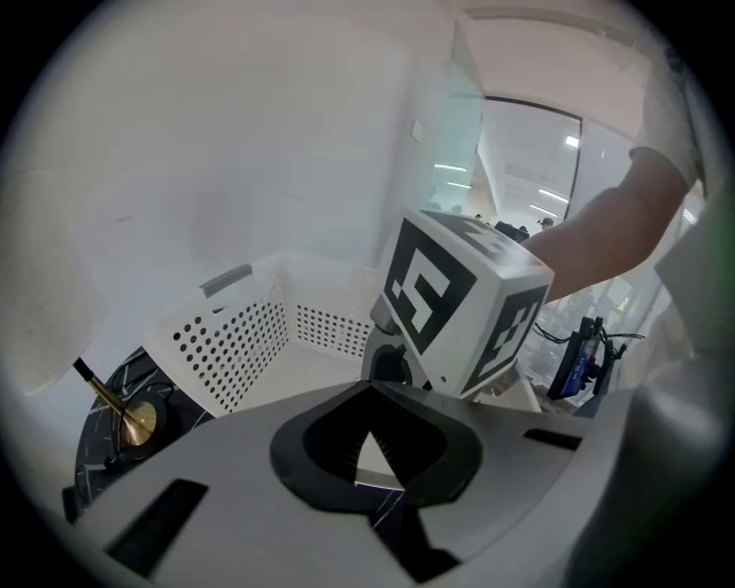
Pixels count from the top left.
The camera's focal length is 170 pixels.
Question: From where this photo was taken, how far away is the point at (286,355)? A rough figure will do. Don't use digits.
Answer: Thirty-four centimetres.

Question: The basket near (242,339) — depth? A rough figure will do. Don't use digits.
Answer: Twenty-two centimetres.

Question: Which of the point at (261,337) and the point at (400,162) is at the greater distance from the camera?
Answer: The point at (400,162).

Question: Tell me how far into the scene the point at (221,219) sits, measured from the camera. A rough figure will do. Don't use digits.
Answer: Thirty-three centimetres.

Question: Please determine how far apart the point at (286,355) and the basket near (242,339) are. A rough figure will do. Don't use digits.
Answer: Thirteen centimetres.

